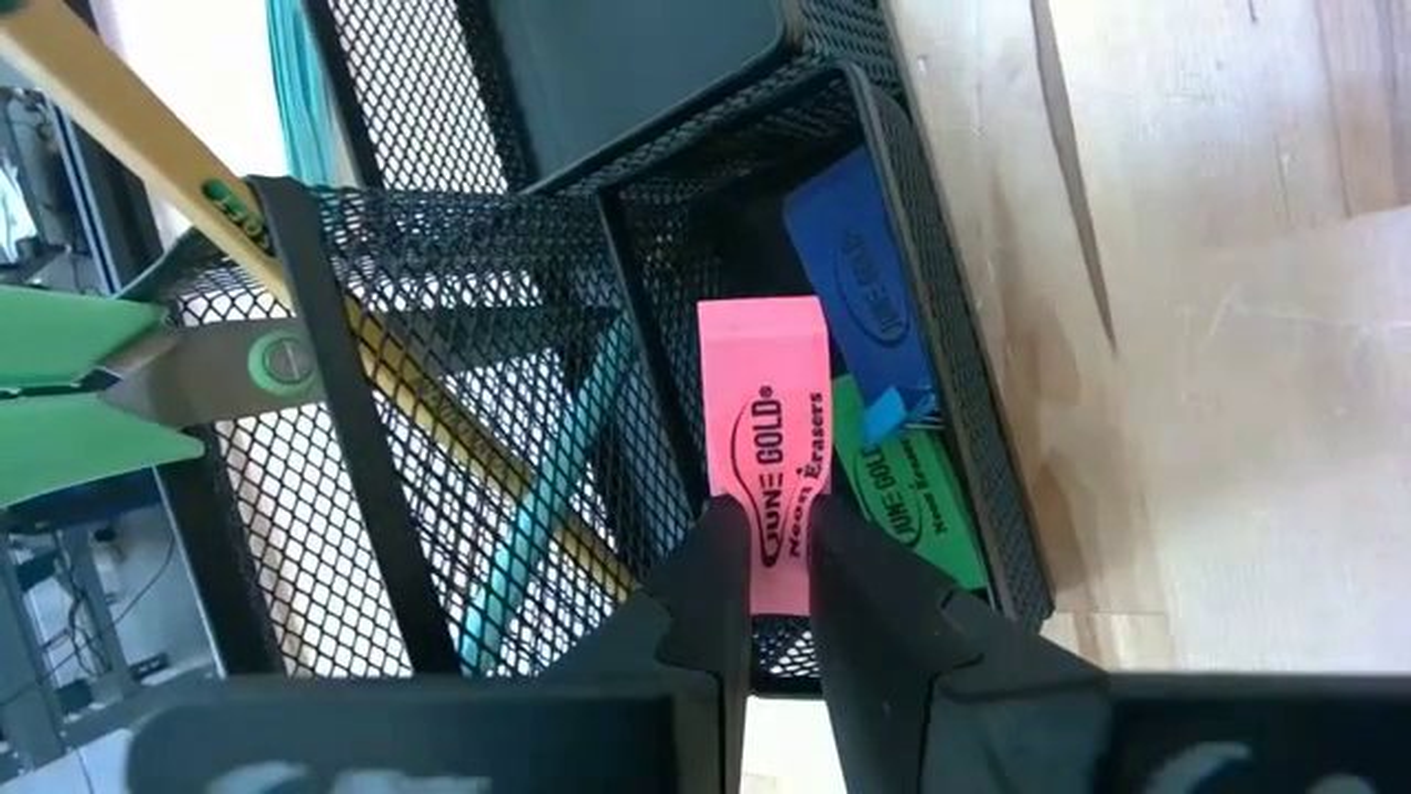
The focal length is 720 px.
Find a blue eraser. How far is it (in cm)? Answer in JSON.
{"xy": [834, 208], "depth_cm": 14.2}
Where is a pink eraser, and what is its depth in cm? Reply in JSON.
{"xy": [766, 384], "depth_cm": 11.1}
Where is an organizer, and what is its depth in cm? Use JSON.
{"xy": [492, 89], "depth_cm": 19.5}
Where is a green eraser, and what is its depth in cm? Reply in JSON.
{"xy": [905, 481], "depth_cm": 14.7}
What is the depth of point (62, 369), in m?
0.10
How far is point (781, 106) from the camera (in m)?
0.11
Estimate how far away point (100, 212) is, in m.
0.32
